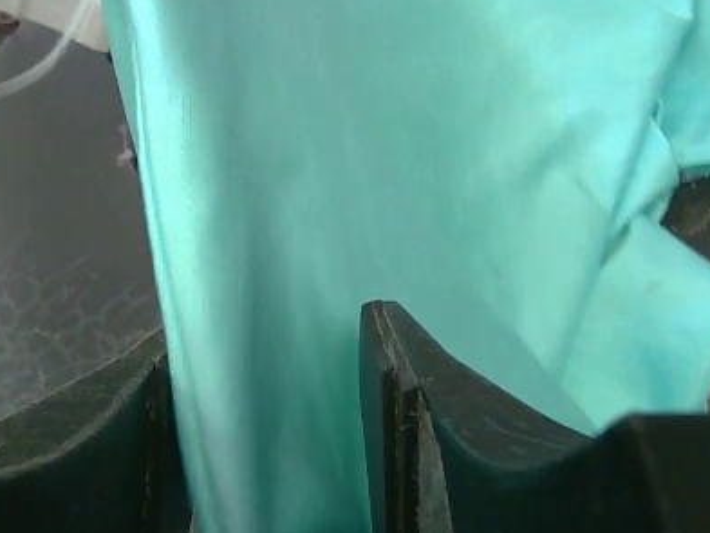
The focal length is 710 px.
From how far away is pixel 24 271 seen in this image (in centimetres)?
61.7

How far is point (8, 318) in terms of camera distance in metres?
0.605

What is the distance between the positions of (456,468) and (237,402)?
0.055 meters

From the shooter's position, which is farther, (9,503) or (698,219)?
(698,219)

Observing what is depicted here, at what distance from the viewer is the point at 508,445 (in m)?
0.074

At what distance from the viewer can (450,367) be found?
0.103 metres

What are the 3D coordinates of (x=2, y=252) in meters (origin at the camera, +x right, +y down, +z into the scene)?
(-0.322, -0.013, 0.635)

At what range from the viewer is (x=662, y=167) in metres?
0.389

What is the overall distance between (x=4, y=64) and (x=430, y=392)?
0.784 metres

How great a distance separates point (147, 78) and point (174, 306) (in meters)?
0.037

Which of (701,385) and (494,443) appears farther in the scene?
(701,385)

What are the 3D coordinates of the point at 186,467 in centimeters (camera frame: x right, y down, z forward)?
(-2.6, 3.0, 10.8)

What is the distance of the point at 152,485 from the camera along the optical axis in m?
0.096

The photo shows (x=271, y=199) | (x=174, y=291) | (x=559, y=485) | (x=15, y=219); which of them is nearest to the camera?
(x=559, y=485)

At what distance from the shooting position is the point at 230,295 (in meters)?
0.116

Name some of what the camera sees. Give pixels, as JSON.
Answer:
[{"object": "t-shirt", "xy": [434, 138]}]

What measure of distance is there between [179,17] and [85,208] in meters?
0.538

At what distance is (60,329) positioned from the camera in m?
0.577
